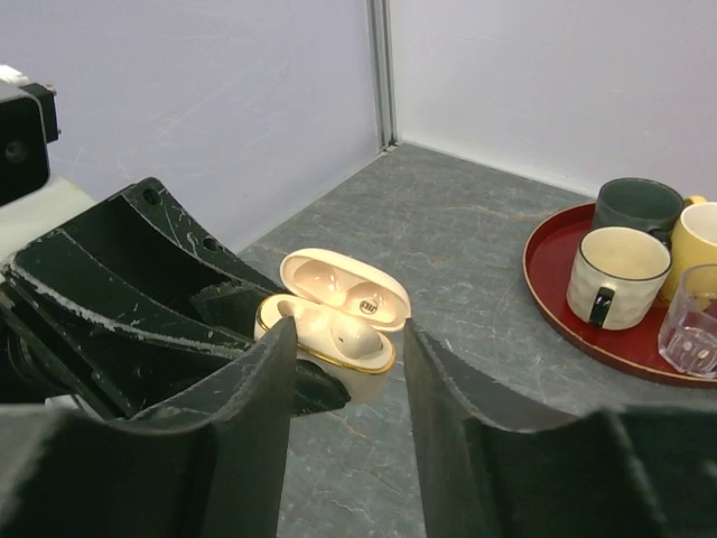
Distance, the charging case at 332,285 to the earbud at 356,339? (Unit: m)

0.024m

What's the grasp width for the earbud at 356,339? (Unit: m)

0.016m

Pick the nearer of the charging case and the red round tray.

the charging case

What's the distance to the earbud at 356,339 from the camera position? (Unit: m)

0.158m

